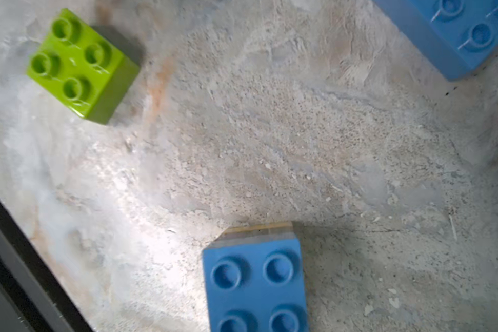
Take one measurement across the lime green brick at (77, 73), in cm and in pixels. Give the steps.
True size ≈ 3.0 cm
Edge pixels: (58, 99), (105, 39)
Size in pixels = sqrt((105 - 58)^2 + (99 - 39)^2) = 76 px
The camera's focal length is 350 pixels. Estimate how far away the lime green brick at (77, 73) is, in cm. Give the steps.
Distance from the camera = focal length * true size / size in pixels = 350 * 3.0 / 76 = 13.8 cm
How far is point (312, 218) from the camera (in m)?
0.163
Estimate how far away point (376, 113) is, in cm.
15.7
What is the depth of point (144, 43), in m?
0.158
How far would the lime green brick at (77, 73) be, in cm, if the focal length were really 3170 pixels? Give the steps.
Distance from the camera = focal length * true size / size in pixels = 3170 * 3.0 / 76 = 125.1 cm
